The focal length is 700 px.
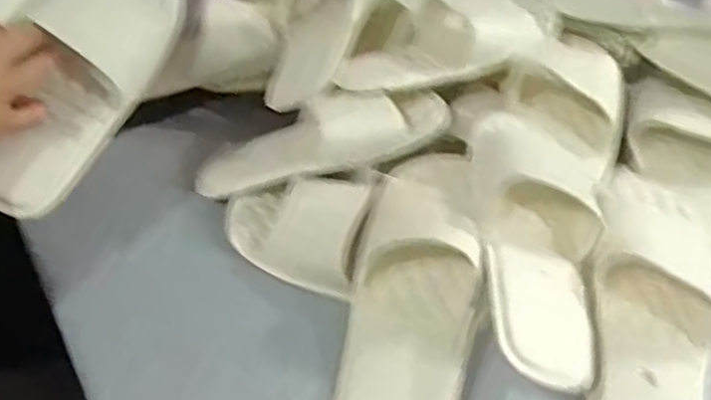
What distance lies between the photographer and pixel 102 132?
53.9 centimetres

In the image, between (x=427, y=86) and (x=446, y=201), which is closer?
(x=446, y=201)

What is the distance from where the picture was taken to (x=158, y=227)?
63.0 cm

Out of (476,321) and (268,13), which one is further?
(268,13)

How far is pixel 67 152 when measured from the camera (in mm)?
531

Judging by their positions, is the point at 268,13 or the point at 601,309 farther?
the point at 268,13

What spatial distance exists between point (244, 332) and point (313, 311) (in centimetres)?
5.6

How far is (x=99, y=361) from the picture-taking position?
0.541 metres

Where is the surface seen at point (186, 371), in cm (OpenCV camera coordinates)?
(-12.9, 12.9, 53.8)

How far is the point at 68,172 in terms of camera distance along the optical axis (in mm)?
539

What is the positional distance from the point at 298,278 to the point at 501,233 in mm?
166

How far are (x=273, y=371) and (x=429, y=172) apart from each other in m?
0.211

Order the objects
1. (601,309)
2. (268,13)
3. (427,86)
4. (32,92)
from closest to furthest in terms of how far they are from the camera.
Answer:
(32,92)
(601,309)
(427,86)
(268,13)

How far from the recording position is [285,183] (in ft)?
2.053

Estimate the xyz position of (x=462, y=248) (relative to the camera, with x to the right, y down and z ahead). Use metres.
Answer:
(0.081, 0.036, 0.544)

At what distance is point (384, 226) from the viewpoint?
0.576 meters

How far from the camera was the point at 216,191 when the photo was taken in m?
0.623

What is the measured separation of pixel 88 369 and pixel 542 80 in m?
0.455

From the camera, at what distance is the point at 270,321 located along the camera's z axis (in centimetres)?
56.1

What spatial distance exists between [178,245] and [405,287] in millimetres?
205

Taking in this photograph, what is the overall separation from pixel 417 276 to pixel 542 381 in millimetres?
118

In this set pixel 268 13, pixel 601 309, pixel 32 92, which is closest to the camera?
pixel 32 92

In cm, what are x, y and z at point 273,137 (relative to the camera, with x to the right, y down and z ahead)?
(-7.8, -5.9, 65.0)
